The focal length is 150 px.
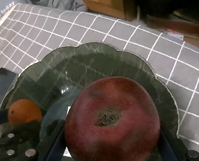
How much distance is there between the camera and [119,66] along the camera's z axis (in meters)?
0.175

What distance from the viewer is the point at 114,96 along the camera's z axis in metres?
0.084

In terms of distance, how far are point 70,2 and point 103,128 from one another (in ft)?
2.606

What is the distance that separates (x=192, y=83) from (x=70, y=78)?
17.7cm

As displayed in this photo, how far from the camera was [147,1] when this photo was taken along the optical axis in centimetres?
56.7

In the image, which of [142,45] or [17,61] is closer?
[142,45]

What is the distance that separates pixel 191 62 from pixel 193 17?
21.16 inches

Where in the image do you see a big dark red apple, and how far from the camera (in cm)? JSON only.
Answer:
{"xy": [112, 130], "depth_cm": 7.4}

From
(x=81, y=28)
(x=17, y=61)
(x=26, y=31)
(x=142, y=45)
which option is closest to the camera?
(x=142, y=45)

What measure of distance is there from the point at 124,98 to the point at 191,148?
124mm

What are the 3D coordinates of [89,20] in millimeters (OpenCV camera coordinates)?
(-20, -115, 267)

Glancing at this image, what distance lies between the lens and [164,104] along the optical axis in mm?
127

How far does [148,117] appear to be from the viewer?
0.264 ft

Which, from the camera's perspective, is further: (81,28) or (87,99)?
(81,28)

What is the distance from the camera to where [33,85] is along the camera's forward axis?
0.223 m

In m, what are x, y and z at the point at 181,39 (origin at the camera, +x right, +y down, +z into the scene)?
(0.297, -0.155, 0.475)

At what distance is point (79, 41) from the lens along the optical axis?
0.259 m

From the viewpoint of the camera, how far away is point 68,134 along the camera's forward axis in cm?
8.8
